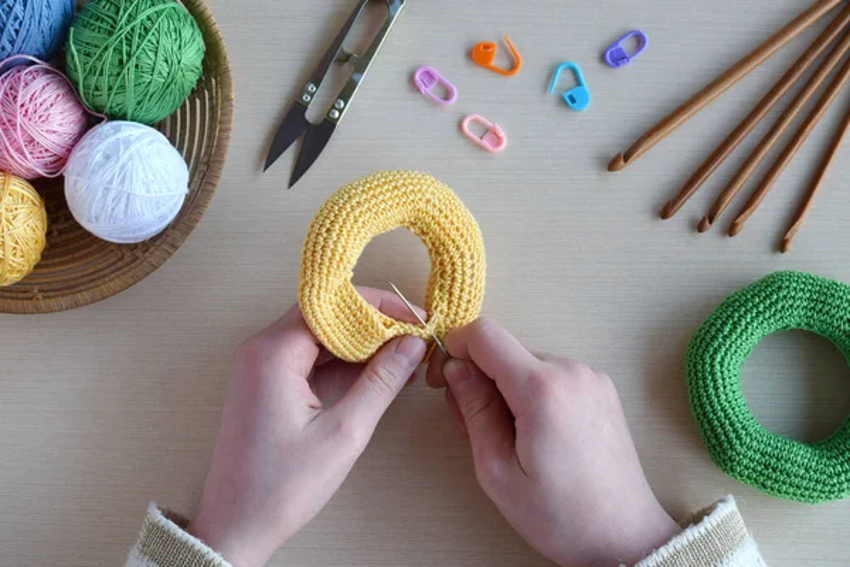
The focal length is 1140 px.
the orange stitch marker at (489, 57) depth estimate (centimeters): 52
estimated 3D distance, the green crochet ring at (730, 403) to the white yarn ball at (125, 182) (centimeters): 27
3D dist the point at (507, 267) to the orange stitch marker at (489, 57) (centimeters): 10
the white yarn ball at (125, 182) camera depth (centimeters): 46
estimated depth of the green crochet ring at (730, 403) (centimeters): 49
